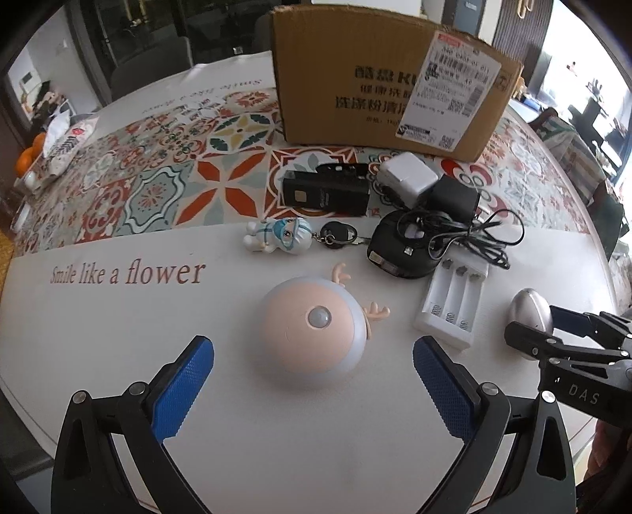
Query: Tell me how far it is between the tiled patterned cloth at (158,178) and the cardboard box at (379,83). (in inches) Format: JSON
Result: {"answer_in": 10}
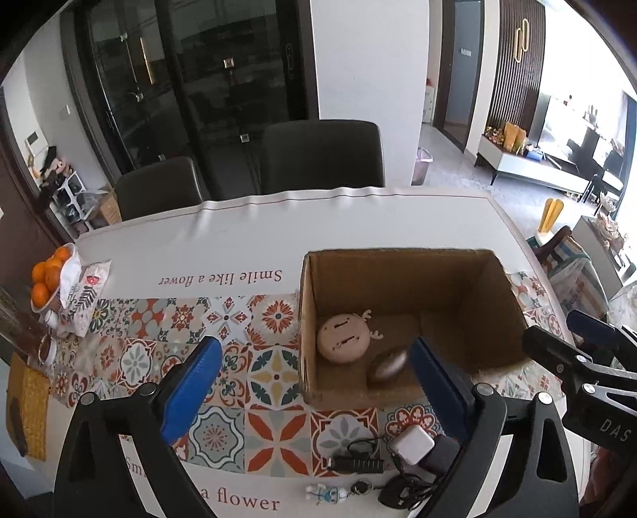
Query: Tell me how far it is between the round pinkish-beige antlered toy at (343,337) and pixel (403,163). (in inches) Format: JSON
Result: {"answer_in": 56}
